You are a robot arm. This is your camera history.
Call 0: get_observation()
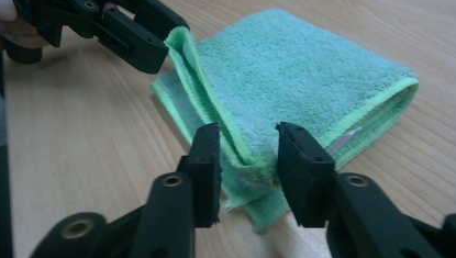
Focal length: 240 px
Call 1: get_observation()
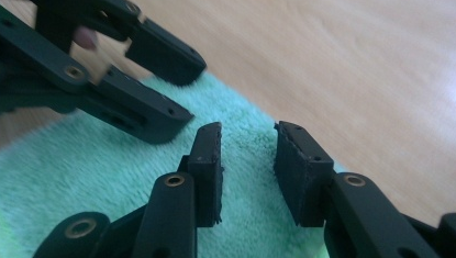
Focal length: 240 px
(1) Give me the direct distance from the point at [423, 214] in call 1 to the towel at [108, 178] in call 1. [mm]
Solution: 139 millimeters
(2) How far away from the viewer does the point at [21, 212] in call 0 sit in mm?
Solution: 129 millimeters
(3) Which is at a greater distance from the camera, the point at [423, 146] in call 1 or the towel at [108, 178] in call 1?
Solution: The point at [423, 146] in call 1
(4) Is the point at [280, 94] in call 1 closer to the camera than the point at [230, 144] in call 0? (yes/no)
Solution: No
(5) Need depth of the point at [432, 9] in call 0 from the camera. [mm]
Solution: 234 millimeters
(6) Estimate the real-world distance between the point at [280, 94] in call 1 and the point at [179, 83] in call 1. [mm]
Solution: 62 millimeters
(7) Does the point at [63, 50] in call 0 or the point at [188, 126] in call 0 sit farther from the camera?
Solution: The point at [63, 50] in call 0
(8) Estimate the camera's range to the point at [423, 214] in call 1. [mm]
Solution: 105 millimeters
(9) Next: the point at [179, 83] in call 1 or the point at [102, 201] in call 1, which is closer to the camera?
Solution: The point at [102, 201] in call 1
